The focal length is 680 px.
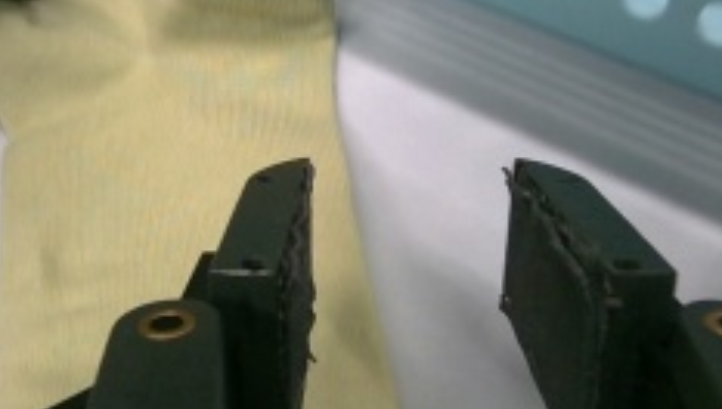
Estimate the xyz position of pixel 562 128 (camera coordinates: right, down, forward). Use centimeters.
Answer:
(4.3, -1.6, 14.3)

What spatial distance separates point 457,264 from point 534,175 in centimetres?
4.8

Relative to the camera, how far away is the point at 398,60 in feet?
0.518

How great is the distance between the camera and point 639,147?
0.454 ft

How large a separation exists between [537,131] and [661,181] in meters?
0.026

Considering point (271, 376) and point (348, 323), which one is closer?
point (271, 376)

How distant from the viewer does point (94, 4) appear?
0.170m

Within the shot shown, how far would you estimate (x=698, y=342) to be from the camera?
6.2 cm

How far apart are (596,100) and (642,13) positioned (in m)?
0.021

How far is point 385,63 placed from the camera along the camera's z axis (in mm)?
158

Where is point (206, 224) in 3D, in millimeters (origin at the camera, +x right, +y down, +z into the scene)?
(-32, 4, 140)

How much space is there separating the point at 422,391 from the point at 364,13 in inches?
3.70

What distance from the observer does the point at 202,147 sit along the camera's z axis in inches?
5.96

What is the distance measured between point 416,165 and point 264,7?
5.4cm

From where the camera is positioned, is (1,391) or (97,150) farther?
(97,150)

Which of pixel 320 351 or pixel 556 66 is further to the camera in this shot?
pixel 556 66

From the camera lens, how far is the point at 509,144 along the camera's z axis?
14.3 cm

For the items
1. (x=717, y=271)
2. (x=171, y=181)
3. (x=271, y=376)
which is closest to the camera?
(x=271, y=376)

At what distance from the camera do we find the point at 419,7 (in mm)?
165

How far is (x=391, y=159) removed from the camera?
0.144 meters

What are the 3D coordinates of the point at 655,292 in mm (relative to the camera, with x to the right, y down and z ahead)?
(29, 9, 66)

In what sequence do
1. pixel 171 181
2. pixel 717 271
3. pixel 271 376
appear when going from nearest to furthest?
pixel 271 376 < pixel 717 271 < pixel 171 181

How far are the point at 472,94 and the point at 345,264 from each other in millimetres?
50
